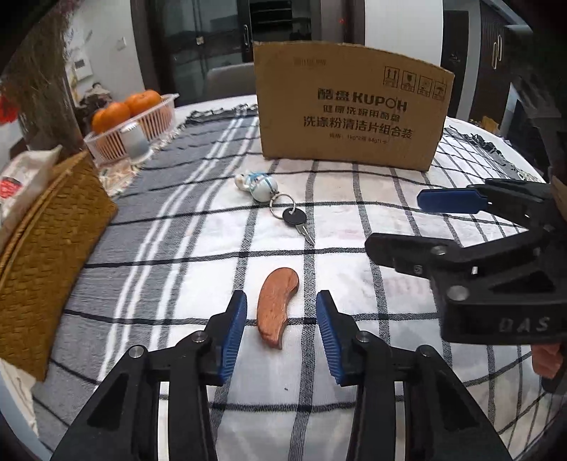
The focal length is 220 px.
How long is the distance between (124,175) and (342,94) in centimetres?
36.1

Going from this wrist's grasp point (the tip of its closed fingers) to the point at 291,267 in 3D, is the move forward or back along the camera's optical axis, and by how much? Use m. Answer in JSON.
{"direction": "forward", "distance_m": 0.035}

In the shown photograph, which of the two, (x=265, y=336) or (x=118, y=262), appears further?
(x=118, y=262)

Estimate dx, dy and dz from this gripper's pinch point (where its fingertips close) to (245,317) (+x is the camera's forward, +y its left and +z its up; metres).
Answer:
(-0.015, 0.019, -0.008)

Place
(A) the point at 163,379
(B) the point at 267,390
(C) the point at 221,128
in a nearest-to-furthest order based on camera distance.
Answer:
(A) the point at 163,379 < (B) the point at 267,390 < (C) the point at 221,128

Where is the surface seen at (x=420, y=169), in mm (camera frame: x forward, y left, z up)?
(244, -192, 99)

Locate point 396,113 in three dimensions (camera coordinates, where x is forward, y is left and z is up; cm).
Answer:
(19.2, -13.2, 14.6)

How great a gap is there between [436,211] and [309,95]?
17.2 cm

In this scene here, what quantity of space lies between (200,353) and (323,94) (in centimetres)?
24.6

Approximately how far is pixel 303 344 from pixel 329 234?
0.10m

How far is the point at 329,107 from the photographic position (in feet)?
0.67

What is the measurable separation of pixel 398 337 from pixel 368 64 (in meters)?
0.25

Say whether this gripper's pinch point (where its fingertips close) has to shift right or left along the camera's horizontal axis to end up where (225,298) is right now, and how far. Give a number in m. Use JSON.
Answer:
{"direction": "left", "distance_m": 0.040}

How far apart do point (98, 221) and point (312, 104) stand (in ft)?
0.93

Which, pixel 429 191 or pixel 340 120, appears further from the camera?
pixel 340 120

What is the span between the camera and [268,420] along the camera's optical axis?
0.10 meters

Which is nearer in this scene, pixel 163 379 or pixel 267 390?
pixel 163 379

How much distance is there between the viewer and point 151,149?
0.34m

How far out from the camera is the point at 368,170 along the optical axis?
0.816 feet

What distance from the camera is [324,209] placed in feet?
0.67

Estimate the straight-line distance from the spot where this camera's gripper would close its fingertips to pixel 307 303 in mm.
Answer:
26

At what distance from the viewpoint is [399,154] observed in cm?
23.4

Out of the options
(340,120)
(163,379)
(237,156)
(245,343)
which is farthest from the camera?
(237,156)

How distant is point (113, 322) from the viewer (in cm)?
13.5

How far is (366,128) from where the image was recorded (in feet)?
0.71

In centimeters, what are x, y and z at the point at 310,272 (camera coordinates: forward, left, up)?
(16.2, -2.2, -2.4)

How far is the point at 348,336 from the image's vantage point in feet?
0.26
